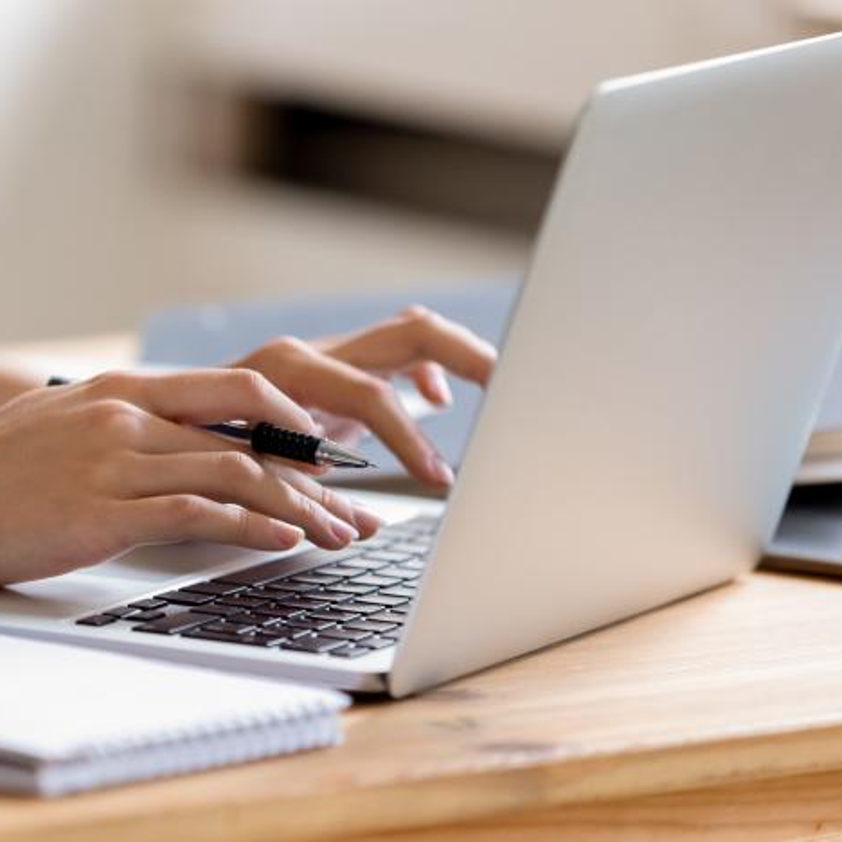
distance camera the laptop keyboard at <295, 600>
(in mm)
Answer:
1009 millimeters.
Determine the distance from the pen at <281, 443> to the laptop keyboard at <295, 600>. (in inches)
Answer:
2 inches.
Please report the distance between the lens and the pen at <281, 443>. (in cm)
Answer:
103 centimeters.
